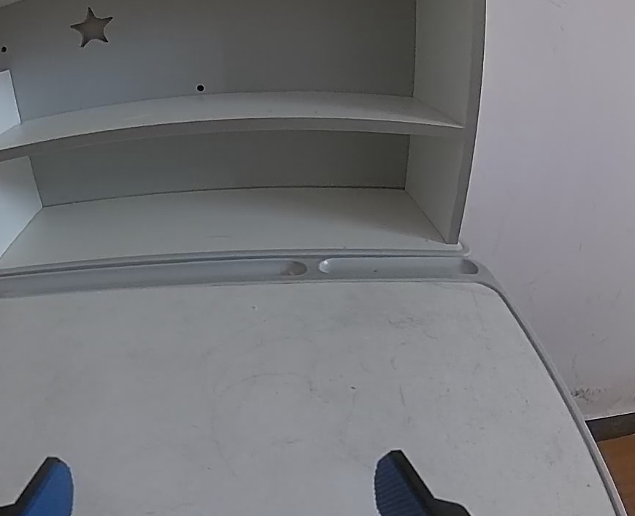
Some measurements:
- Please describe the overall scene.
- A desk with a scuffed, empty top stands beside a plain wall. A bare shelf unit with a star-shaped cut-out in its back panel rises at the rear of the desk. Two gripper fingers are visible along the bottom of the view.
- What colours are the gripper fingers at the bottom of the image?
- The gripper fingers are blue and black.
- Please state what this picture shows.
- The picture shows an empty, light-coloured desk with a shelf unit at its back, and two gripper fingertips at the lower edge.
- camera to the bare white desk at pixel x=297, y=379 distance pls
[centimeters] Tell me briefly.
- Its depth is about 28.0 centimeters.
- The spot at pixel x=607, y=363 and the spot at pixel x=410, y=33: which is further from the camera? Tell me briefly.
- The spot at pixel x=607, y=363 is further away.
